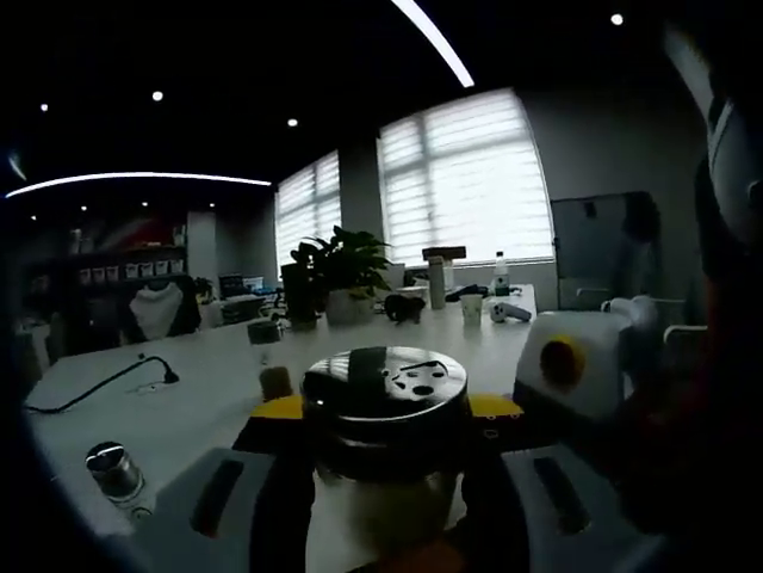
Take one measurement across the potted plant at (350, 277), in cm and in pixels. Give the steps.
Real size ≈ 33.3 cm
Edge pixels: (332, 237), (369, 318)
Apparent size = √((369 − 332)² + (318 − 237)²) = 89 px
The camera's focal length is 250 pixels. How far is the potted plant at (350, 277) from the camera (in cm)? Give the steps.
Distance from the camera = focal length × real size ÷ apparent size = 250 × 33.3 ÷ 89 = 93.5 cm
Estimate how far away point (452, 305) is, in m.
1.110
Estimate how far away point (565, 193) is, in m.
1.551
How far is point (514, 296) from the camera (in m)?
1.111
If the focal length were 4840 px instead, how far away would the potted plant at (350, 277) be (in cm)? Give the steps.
Distance from the camera = focal length × real size ÷ apparent size = 4840 × 33.3 ÷ 89 = 1810.9 cm
